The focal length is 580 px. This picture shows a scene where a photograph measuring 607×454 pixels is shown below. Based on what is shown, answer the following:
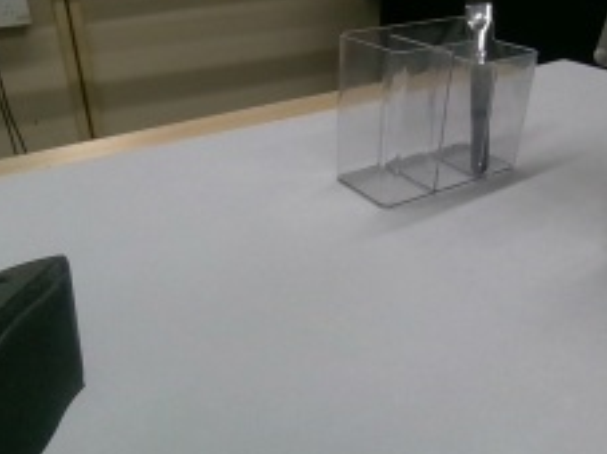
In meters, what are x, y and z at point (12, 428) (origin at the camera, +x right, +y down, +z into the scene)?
(-0.035, 0.024, 0.069)

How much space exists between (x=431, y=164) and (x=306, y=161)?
10.1 cm

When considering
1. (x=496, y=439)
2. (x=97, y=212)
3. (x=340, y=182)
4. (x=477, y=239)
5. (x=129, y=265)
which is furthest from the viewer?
(x=340, y=182)

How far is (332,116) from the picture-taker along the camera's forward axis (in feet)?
1.72

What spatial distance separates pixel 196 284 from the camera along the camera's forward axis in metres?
0.30

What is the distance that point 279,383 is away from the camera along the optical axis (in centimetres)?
24.1

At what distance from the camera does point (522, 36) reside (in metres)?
1.19

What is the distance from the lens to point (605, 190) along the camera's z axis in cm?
39.9

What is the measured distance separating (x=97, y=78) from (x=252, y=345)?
139.3 cm

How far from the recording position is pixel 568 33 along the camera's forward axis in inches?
42.89

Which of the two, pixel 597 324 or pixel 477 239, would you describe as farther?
pixel 477 239

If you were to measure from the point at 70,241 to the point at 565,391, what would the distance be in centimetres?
27.1

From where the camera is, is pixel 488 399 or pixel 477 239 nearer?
pixel 488 399

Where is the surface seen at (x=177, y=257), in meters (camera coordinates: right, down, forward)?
(-0.070, 0.017, 0.324)

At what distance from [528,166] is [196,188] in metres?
0.24

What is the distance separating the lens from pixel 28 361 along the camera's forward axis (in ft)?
0.24

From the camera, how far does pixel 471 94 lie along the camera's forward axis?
1.208 feet

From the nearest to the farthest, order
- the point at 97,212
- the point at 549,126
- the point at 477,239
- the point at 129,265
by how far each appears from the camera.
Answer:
the point at 129,265
the point at 477,239
the point at 97,212
the point at 549,126

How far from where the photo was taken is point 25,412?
0.07m

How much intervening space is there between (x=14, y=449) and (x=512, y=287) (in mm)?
274

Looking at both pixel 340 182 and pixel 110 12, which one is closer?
pixel 340 182

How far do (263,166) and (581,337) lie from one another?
0.808 feet

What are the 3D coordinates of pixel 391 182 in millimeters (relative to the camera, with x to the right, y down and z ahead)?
(56, -28, 368)
